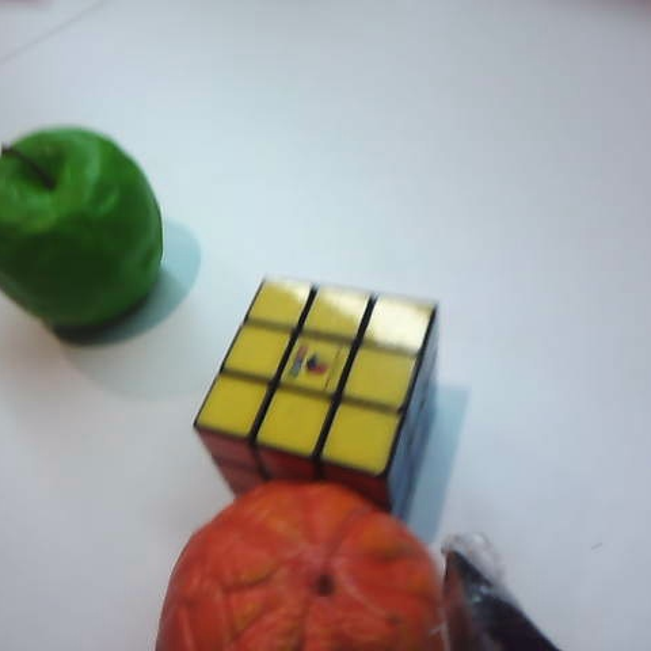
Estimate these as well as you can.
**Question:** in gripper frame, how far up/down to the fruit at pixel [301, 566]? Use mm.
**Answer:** 34 mm down

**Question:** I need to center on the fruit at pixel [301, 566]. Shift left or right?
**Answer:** Right

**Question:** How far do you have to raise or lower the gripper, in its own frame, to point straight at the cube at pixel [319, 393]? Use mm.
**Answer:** 26 mm down

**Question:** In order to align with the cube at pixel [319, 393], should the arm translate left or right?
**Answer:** Right

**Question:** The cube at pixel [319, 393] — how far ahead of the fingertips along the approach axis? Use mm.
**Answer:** Roughly 75 mm

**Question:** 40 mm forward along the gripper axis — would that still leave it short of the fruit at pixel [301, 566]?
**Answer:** No

